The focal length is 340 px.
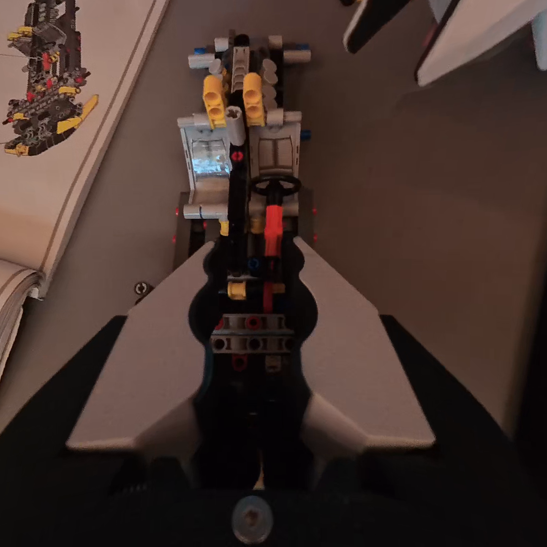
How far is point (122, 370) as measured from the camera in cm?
7.6

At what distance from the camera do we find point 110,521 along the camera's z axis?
0.047 metres

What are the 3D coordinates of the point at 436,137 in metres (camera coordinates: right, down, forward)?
(0.089, -0.075, 0.197)

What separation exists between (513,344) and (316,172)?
0.130 m

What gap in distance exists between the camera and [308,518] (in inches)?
1.93

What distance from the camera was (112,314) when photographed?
17.8cm

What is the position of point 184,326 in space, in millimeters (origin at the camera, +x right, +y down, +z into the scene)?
(-24, 14, 89)

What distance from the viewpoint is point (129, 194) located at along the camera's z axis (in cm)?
19.9

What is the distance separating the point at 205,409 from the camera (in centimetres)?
7.0

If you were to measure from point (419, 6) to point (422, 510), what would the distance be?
277 mm

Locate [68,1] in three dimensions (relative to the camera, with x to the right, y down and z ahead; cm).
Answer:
(-15.3, -19.9, 24.9)

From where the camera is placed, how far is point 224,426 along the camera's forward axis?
5.35 inches

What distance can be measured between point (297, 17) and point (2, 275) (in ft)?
0.781

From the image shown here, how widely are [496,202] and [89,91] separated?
0.253 m

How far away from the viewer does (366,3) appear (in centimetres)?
12.7

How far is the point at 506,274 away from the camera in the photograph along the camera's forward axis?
0.172 meters
